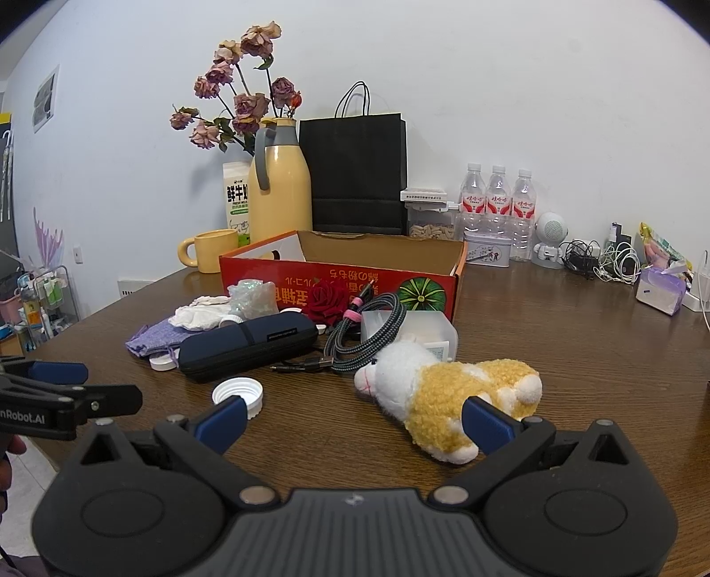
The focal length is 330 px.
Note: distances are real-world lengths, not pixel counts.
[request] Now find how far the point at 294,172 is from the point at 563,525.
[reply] 0.680 metres
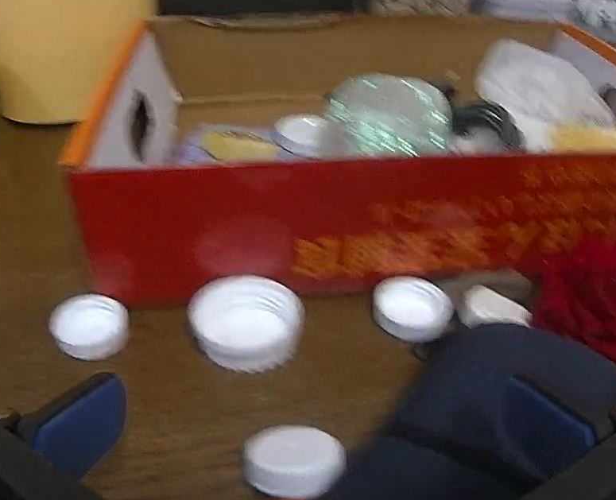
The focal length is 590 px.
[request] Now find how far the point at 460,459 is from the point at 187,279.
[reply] 0.138 metres
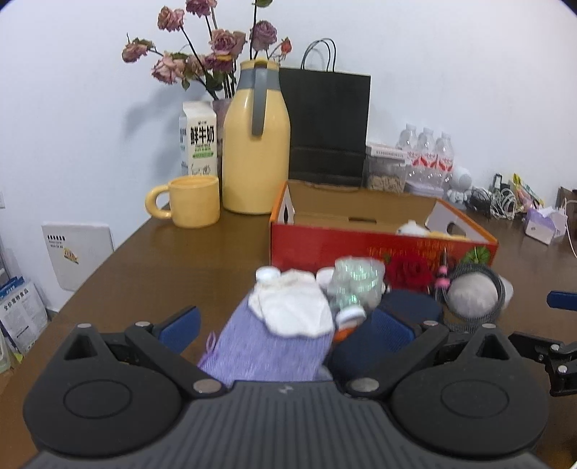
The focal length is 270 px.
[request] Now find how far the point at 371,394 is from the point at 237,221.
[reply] 0.460 metres
